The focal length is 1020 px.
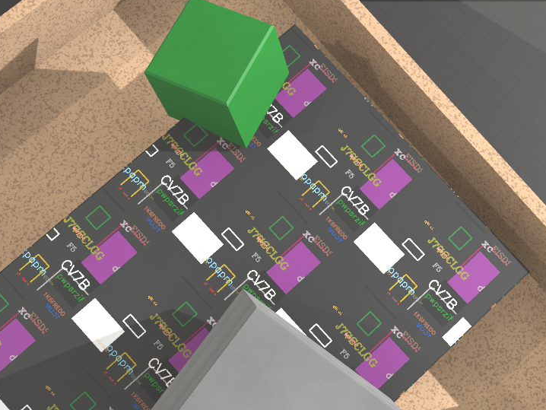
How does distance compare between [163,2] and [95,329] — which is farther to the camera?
[163,2]

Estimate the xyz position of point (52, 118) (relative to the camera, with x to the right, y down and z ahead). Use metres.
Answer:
(-0.135, -0.053, 0.623)

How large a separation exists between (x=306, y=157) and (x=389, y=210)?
55 millimetres

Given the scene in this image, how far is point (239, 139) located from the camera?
22.01 inches

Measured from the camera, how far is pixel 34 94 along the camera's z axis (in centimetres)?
62.6

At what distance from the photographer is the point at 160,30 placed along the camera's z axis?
0.64 m

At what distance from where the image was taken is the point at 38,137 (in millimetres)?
620

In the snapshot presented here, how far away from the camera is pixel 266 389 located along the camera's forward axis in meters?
0.48

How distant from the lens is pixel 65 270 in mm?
549

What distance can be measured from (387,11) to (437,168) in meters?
0.11

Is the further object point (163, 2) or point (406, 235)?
point (163, 2)

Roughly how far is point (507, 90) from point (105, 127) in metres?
0.26

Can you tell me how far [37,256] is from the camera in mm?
549

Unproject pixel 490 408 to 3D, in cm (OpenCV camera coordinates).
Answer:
(13.0, 12.1, 60.6)

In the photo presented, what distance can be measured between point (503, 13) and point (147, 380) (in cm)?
33.1

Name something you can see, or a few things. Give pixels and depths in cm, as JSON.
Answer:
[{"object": "cube", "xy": [218, 70], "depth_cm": 53.0}]

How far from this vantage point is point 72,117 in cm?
62.5
